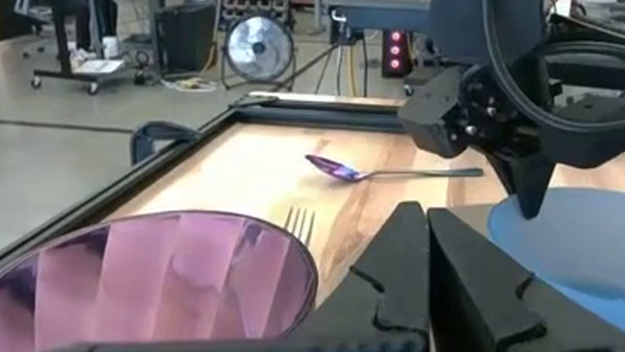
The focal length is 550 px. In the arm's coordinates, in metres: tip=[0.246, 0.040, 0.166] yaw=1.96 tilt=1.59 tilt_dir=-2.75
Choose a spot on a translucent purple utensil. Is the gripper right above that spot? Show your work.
Translucent purple utensil: at (346, 174)
Going straight down, the gripper lands: below the image
Error right in the image ~ -0.044 m
Error up in the image ~ 0.369 m
Image right, in the arm's axes = (cos(yaw), sin(yaw)) = (cos(1.96), sin(1.96)) = (-0.379, 0.925)
Image up, in the arm's axes = (-sin(yaw), cos(yaw)) = (-0.925, -0.379)
Move = error right * image right + error up * image up = -0.044 * (-0.379, 0.925) + 0.369 * (-0.925, -0.379) = (-0.325, -0.181) m
New position = tip + move = (0.246, 0.040) + (-0.325, -0.181) = (-0.079, -0.141) m
Distance to move = sqrt((-0.325)**2 + (-0.181)**2) = 0.372 m
Lined up (within 0.02 m)? 0.372 >= 0.02, so no
